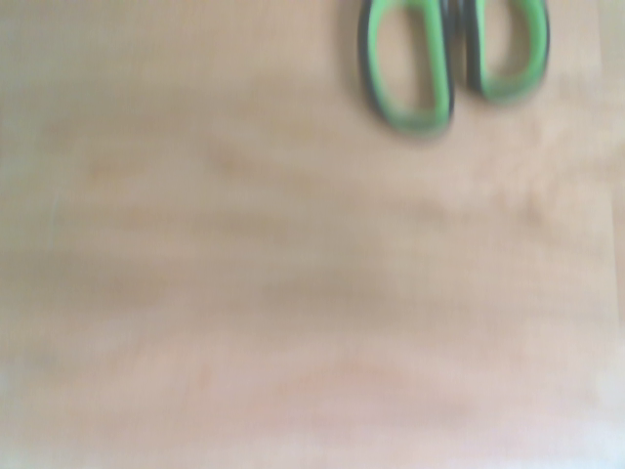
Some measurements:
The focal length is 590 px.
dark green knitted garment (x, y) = Not in this picture
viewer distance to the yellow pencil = Not visible
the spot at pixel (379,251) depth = 23.6 centimeters
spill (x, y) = Not found
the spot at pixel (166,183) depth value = 23.8 centimeters
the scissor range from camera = 23.8 centimeters
